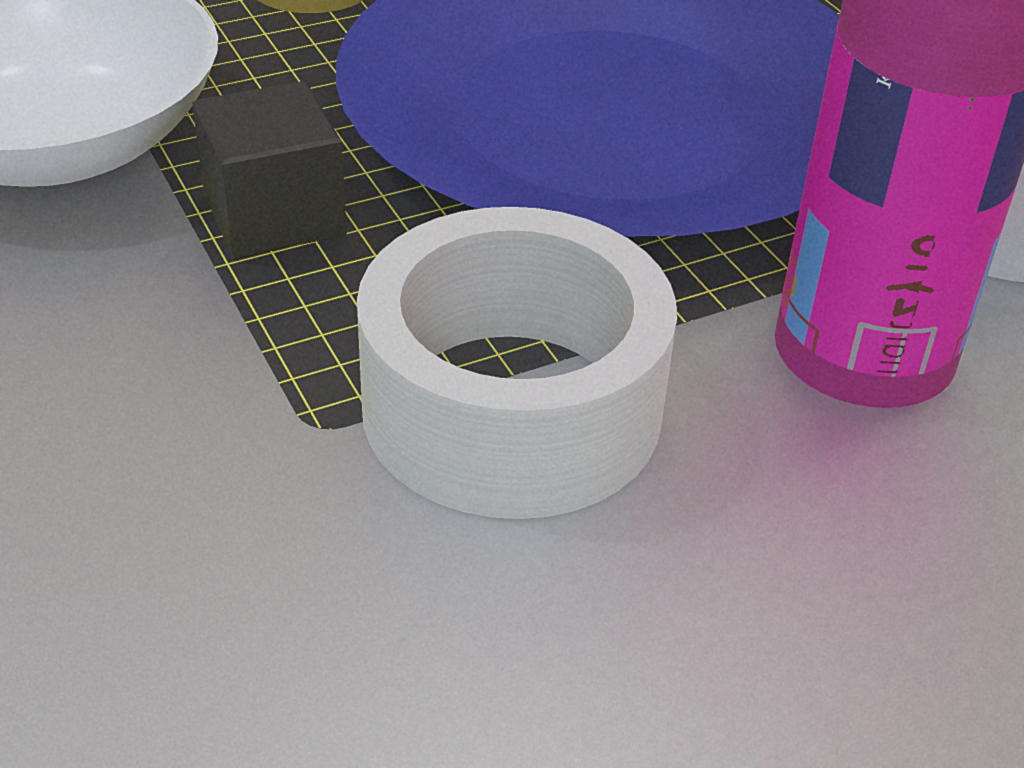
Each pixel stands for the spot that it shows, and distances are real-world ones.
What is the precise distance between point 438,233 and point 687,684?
0.175m

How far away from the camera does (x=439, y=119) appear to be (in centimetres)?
62.9

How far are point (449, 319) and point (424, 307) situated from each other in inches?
0.68

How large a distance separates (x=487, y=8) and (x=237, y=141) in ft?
0.645

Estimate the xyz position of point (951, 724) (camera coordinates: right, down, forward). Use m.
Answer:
(0.125, 0.097, 0.417)

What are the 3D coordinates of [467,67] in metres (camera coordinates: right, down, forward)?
(-0.020, -0.144, 0.666)

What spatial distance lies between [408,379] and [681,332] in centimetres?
13.6

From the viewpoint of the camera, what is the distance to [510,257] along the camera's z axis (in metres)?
0.511

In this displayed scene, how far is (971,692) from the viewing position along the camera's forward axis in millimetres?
426

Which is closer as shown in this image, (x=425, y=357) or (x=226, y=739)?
(x=226, y=739)

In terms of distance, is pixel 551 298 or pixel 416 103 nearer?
pixel 551 298

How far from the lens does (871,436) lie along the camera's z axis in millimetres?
504

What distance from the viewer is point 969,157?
0.444m

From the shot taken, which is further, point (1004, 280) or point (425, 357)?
point (1004, 280)

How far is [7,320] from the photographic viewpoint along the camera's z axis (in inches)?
20.96

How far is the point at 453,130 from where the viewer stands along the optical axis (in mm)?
626

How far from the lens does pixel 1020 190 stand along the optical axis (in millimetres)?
544

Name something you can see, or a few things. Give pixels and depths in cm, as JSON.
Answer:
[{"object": "plate", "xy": [596, 104], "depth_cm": 64.7}]
